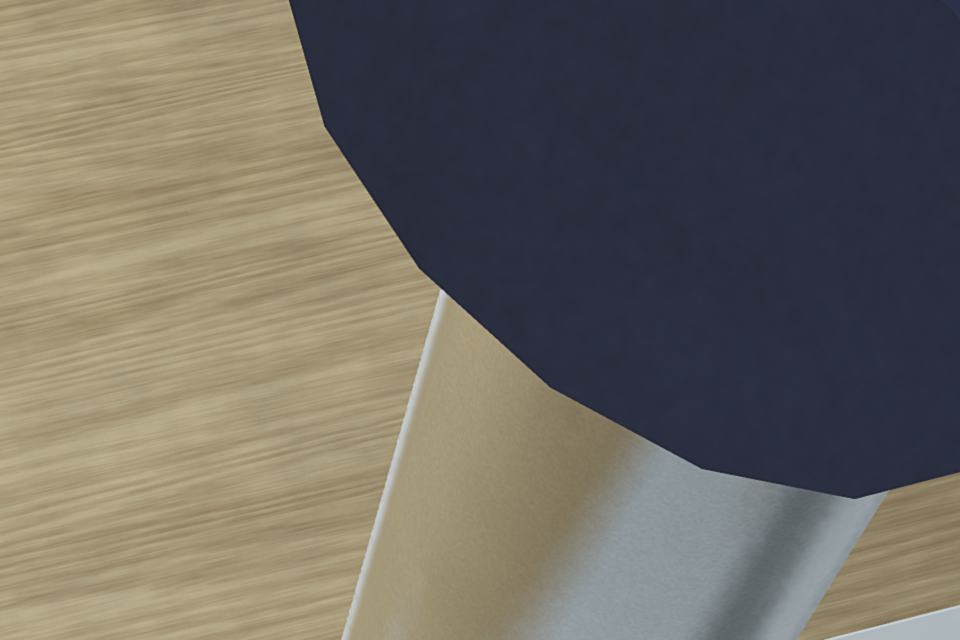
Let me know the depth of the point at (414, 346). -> approximately 69.8 in
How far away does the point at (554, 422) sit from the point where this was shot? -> approximately 13.9 in
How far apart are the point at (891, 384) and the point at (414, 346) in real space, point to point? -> approximately 59.1 in
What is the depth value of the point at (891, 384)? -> approximately 10.9 in
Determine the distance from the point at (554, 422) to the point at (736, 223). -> approximately 3.3 in
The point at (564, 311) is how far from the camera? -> approximately 12.0 in
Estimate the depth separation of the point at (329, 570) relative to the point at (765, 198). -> approximately 54.6 in
